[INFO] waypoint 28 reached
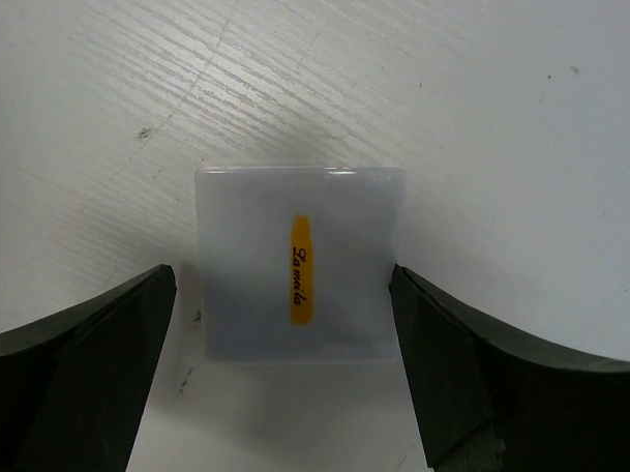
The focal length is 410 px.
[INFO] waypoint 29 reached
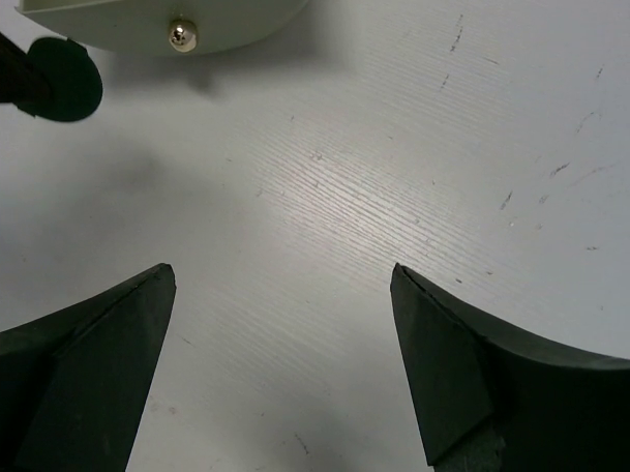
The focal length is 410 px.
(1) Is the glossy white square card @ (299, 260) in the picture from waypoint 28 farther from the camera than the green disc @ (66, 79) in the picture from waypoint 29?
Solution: No
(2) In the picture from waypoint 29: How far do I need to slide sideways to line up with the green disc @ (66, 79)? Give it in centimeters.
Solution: left by 13
